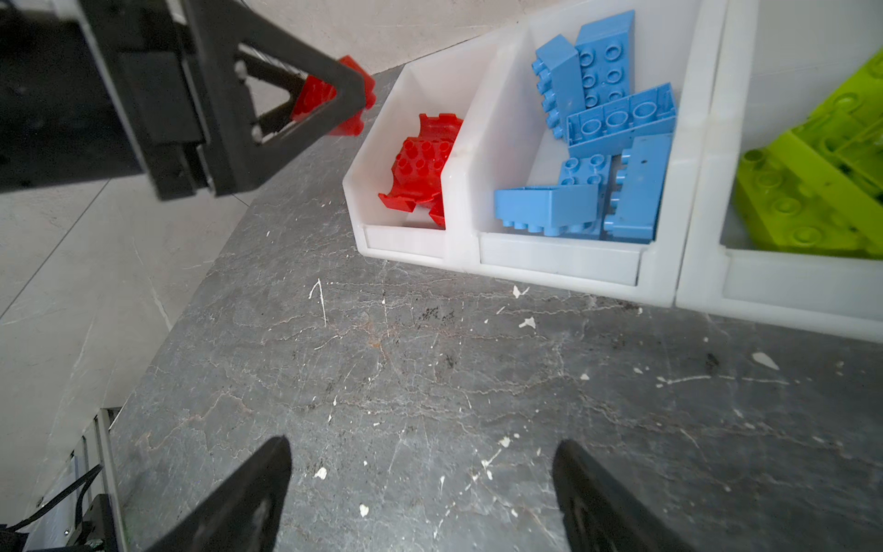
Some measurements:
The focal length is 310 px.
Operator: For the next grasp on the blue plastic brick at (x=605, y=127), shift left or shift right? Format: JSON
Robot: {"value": "right"}
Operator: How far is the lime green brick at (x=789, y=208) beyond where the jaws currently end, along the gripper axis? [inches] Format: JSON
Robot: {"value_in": 3.1}
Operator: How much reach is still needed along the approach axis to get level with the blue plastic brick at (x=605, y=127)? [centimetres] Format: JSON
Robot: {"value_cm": 18.3}
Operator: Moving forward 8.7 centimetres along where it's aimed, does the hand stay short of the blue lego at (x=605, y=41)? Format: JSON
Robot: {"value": true}
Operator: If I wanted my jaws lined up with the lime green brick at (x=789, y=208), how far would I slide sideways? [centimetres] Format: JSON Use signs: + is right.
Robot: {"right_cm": 17.3}
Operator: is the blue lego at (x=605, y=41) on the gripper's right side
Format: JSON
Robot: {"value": true}
